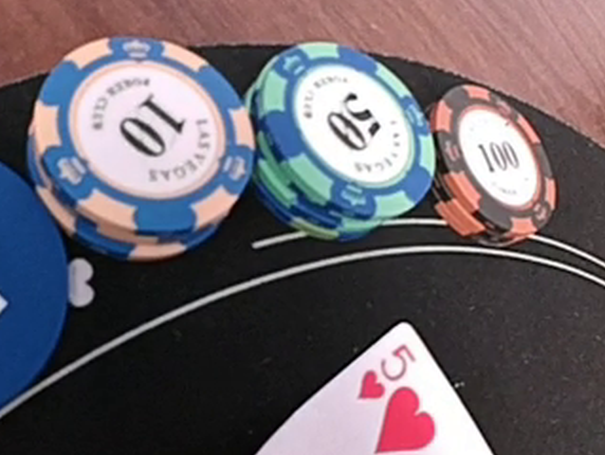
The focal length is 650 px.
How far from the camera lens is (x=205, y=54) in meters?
0.134

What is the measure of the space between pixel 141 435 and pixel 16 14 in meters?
0.088

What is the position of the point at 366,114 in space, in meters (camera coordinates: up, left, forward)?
(0.023, -0.013, 0.130)

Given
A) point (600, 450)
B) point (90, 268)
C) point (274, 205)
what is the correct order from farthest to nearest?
1. point (600, 450)
2. point (274, 205)
3. point (90, 268)

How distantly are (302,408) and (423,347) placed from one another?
32 millimetres

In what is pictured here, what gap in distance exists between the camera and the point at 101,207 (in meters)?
0.099

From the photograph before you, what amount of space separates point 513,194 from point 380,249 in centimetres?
3.9

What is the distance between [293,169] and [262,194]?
1.1 cm

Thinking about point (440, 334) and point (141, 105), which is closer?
point (141, 105)

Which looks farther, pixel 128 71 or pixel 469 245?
pixel 469 245

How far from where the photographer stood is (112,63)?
11.0 cm

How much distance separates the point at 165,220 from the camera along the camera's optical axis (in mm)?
103

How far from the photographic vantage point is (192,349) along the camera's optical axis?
0.107 m

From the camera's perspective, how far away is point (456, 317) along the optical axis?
5.48 inches

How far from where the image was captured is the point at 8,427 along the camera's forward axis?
0.287 ft

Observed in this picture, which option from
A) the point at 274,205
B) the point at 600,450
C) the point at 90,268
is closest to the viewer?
the point at 90,268

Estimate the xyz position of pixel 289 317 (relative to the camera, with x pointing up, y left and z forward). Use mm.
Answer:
(-17, 2, 119)

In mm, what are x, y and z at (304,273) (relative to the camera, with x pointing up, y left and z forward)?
(-9, 0, 124)

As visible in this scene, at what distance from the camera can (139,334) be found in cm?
10.4

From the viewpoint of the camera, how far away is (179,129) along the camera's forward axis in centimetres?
11.1

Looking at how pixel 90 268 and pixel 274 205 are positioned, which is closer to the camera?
pixel 90 268

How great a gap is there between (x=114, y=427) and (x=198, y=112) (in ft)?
0.187

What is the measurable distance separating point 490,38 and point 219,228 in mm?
124
